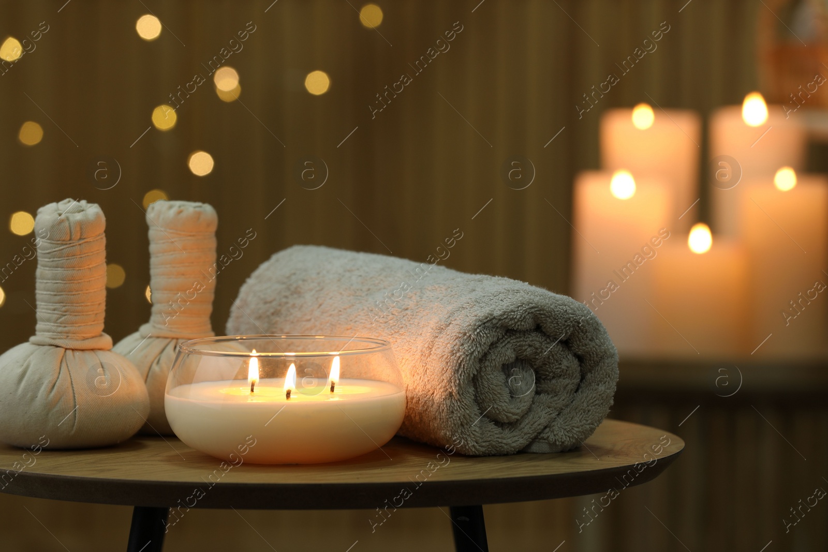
In the real scene, the glass candle bowl at 285,397 and the blurred pillar candle at 619,254 are separated by 54.7 centimeters, point to point.
To fit around the blurred pillar candle at 619,254, the fingers should spread 7.8 centimeters.
Of the glass candle bowl and the blurred pillar candle at 619,254, the lower depth value goes to the glass candle bowl.
Lengthwise, the blurred pillar candle at 619,254 comes in at around 16.6 centimeters.
The white wax candle at 285,419 appears at a camera distance of 67.2 centimeters.
The distance from the camera to the rolled terry towel at 451,345 is 71.3 centimeters.
